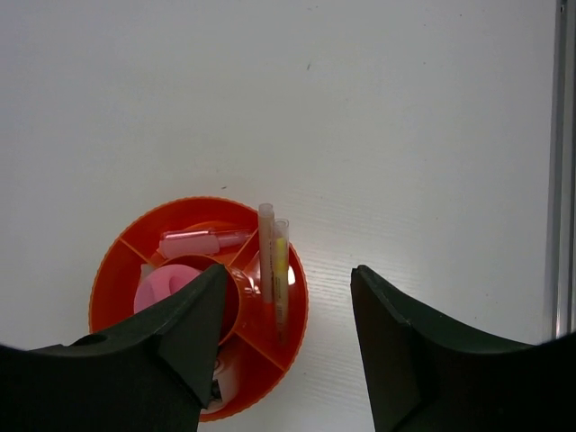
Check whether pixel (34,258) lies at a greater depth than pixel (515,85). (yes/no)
no
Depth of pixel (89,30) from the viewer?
around 388 millimetres
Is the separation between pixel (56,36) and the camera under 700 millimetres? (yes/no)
yes
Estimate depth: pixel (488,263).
around 347 millimetres
